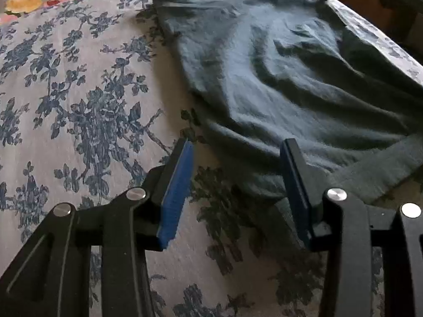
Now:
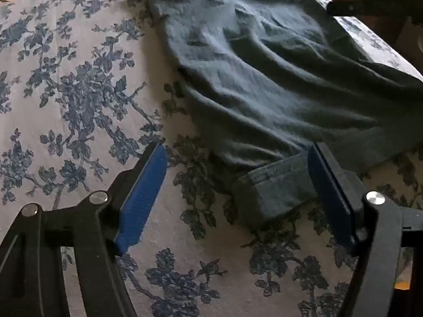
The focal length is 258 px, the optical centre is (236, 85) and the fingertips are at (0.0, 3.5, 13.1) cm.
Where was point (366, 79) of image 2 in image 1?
[384, 92]
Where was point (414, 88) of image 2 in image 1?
out of view
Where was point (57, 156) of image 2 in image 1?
[74, 192]
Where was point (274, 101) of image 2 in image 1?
[293, 124]
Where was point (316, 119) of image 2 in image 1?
[337, 141]
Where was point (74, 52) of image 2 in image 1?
[83, 76]
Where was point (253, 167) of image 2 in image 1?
[279, 197]
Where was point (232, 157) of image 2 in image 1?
[256, 188]
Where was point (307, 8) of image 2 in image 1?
[321, 15]
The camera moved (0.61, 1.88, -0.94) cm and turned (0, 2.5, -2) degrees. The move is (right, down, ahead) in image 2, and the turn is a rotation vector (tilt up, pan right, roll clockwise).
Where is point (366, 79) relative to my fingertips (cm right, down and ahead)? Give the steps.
In image 1: (384, 92)
Lens distortion: too large to triangulate
Estimated depth ~ 21.8 cm
Right of the camera ~ 12.2 cm
Down from the camera ~ -0.6 cm
From the fingertips = (right, down, depth) - fingertips = (12.2, -0.6, 21.8) - (0.0, 3.5, 13.1) = (12.2, -4.1, 8.7) cm
Between the fingers? no
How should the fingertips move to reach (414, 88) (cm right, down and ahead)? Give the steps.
In image 1: out of view, so can't triangulate
Estimated depth ~ 20.7 cm
Right of the camera ~ 17.3 cm
Down from the camera ~ 0.3 cm
From the fingertips = (right, down, depth) - fingertips = (17.3, 0.3, 20.7) - (0.0, 3.5, 13.1) = (17.3, -3.2, 7.6) cm
Between the fingers? no
